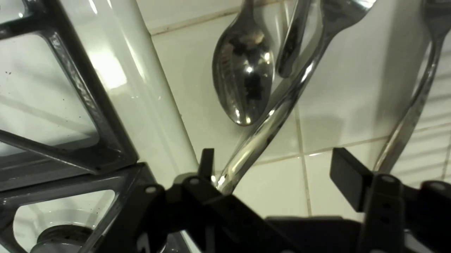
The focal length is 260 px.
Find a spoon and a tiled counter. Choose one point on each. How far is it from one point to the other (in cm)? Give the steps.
Spoon: pixel (243, 77), depth ≈ 14.3 cm
Tiled counter: pixel (345, 91), depth ≈ 17.3 cm
Difference across the image ≈ 7.0 cm
Depth difference = 17.3 − 14.3 = 3.0 cm
Total distance = √(difference across the image² + depth difference²) = √(7.0² + 3.0²) = 7.6 cm
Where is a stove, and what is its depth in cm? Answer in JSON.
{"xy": [155, 127], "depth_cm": 19.0}
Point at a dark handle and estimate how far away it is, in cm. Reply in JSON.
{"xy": [292, 42], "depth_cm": 15.5}
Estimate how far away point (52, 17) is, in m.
0.150
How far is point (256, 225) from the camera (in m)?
0.083
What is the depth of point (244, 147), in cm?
19.6
